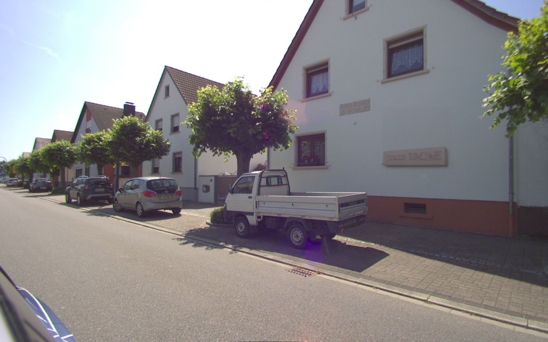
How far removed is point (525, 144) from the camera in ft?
24.2

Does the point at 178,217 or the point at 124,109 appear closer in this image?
the point at 178,217

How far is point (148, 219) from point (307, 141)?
718 cm

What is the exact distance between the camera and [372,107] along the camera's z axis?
10152 mm

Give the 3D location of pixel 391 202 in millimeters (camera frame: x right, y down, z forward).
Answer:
(4083, 1053, 9588)

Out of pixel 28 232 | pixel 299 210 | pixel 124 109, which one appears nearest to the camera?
pixel 299 210

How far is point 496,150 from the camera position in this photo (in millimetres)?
7696

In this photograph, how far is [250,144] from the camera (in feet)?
32.8

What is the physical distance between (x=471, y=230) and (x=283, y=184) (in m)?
5.49

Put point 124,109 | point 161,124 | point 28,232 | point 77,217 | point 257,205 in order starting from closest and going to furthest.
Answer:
point 257,205 → point 28,232 → point 77,217 → point 161,124 → point 124,109

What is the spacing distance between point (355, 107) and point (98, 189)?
576 inches

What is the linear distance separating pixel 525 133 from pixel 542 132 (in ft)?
1.06

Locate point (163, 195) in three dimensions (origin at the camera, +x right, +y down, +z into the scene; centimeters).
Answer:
(-428, 98, 1147)

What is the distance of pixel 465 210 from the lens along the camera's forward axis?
816 centimetres

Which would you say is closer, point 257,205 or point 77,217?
point 257,205

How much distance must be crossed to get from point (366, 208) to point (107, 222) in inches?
353

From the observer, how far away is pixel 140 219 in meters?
11.0

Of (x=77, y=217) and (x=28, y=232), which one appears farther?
(x=77, y=217)

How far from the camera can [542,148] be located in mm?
7159

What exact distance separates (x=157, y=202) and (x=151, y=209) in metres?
0.35

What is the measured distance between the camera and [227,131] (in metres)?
10.2

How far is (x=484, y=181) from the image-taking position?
7.87 metres

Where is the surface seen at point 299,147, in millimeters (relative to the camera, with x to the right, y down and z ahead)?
(1332, -975, 12578)
